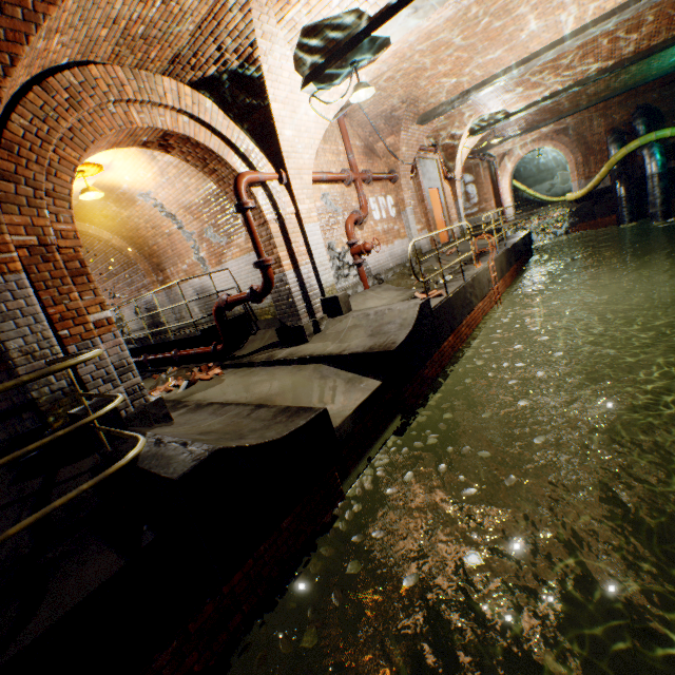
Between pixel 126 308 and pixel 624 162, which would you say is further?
pixel 624 162

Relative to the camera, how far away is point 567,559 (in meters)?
6.21

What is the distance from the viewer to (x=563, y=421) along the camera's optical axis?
32.0 feet

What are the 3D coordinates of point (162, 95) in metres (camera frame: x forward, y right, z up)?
(4.95, -2.56, 3.55)

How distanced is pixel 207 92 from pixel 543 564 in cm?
1004

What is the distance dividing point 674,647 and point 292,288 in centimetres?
817

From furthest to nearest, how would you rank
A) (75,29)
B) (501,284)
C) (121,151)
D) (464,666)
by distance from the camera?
(501,284) > (121,151) > (464,666) > (75,29)

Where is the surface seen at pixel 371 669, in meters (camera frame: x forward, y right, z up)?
(4.06, 0.41, -3.99)

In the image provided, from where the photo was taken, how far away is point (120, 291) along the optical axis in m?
12.9

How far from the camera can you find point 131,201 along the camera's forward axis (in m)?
8.50

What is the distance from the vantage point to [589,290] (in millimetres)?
18906

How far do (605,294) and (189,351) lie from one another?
68.0 ft

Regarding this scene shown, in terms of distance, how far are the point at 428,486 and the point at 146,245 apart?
10062 millimetres

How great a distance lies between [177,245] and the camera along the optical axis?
31.1 feet

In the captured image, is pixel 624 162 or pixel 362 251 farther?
pixel 624 162

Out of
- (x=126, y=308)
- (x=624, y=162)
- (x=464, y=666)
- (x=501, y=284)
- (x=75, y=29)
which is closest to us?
(x=75, y=29)

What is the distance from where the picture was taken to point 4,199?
351cm

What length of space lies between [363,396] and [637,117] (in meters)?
21.8

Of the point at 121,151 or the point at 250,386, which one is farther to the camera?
the point at 121,151

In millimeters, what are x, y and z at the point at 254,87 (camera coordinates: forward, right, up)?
(5344, -1311, 3966)

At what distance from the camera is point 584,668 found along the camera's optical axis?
4.80 meters

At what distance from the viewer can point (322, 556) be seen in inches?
142

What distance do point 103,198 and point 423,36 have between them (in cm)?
797
